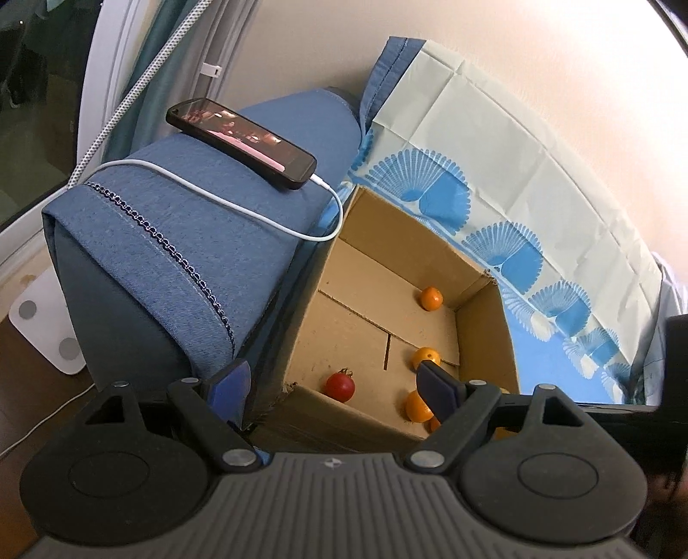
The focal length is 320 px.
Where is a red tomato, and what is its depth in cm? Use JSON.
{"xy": [340, 386], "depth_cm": 31.0}
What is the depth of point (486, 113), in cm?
60.2
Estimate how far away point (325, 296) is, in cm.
41.5
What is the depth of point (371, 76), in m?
0.595
